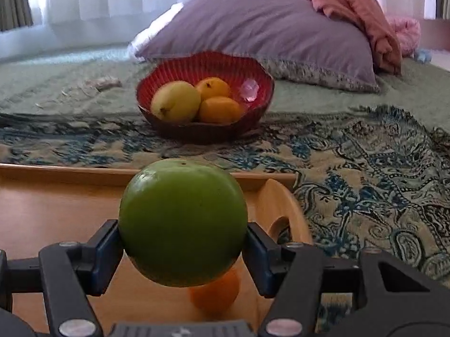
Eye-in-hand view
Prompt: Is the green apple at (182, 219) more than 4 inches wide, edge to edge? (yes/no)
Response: no

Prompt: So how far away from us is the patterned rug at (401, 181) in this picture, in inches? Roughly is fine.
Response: I'd estimate 14 inches.

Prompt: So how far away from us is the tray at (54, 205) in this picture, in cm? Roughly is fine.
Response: The tray at (54, 205) sits about 35 centimeters away.

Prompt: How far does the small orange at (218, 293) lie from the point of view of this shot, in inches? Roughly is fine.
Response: 8 inches.

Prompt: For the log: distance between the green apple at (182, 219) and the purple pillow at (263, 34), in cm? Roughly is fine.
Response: Best guess: 82 centimeters.

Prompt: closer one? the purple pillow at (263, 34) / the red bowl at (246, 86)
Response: The closer one is the red bowl.

